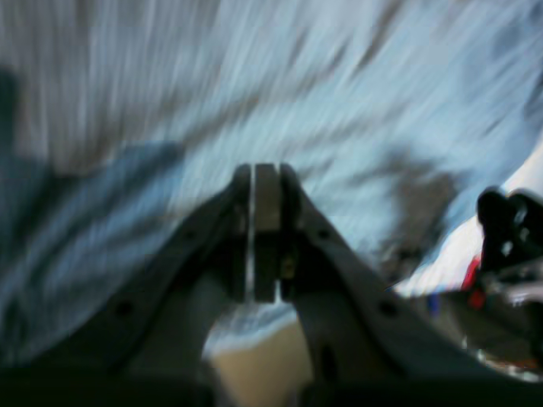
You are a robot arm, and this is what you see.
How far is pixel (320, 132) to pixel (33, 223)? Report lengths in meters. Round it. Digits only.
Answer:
0.17
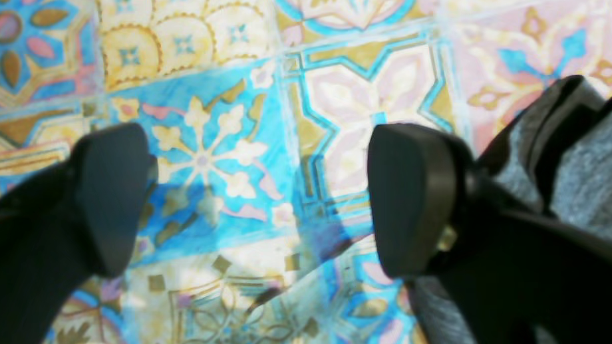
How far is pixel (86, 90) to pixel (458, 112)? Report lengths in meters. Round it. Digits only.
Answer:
0.18
